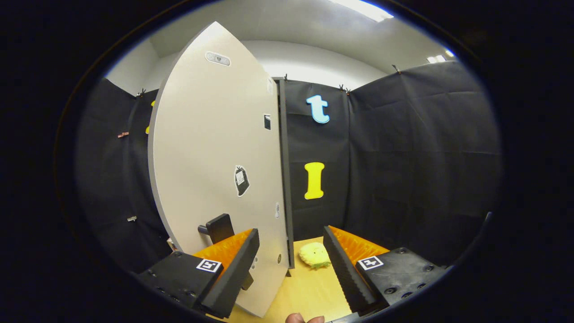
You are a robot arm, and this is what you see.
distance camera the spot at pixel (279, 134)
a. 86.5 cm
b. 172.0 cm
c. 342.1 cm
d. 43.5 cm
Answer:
d. 43.5 cm
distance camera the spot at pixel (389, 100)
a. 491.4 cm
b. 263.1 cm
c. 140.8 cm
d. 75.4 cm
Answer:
d. 75.4 cm
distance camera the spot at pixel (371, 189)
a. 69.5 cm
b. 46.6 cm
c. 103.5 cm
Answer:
c. 103.5 cm
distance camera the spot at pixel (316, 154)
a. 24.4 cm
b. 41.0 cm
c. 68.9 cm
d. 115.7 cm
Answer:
d. 115.7 cm
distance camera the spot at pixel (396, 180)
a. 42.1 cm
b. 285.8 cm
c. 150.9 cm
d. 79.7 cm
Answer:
d. 79.7 cm
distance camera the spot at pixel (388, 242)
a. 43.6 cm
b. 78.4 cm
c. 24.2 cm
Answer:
b. 78.4 cm
